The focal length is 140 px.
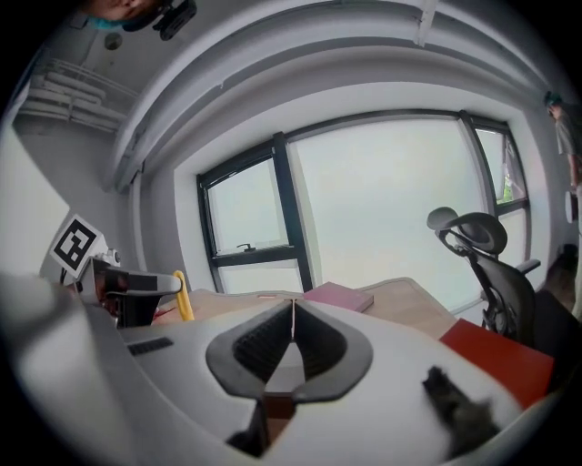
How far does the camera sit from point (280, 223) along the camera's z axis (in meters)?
1.059

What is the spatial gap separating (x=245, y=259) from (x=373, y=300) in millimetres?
996

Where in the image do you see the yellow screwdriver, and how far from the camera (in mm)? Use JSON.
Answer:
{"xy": [183, 298], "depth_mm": 160}

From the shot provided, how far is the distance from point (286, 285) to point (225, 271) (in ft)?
2.139

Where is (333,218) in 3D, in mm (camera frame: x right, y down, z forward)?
(281, -99, 947)

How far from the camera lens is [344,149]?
0.881m

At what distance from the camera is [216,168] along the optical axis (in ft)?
3.733

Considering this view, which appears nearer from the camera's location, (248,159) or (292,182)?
(292,182)

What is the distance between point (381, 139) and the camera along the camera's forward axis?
79.2cm

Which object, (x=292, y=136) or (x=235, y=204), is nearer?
(x=292, y=136)

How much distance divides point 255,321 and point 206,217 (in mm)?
1417

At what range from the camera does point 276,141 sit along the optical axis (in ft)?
3.015

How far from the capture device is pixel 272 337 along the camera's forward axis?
0.246 ft

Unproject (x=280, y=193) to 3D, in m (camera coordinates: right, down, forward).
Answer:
(-0.092, -0.278, 0.941)

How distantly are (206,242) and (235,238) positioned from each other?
0.299 m

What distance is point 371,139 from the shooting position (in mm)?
814

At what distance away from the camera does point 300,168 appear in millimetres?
981

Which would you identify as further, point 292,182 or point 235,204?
point 235,204
